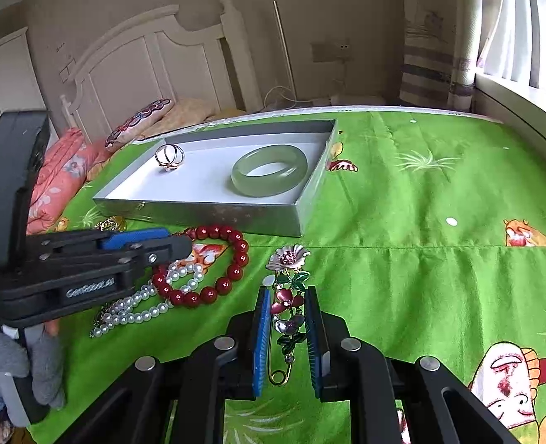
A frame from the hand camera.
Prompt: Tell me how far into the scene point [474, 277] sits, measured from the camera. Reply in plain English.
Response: About 12.3 cm from the camera.

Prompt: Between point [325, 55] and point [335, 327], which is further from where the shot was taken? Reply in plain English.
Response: Point [325, 55], I'd say.

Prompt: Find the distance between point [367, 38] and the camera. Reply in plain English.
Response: The camera is 76.3 cm from point [367, 38].

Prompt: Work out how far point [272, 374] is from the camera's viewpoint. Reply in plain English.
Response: About 11.9 cm from the camera.

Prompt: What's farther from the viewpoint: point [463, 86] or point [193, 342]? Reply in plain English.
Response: Farther: point [463, 86]

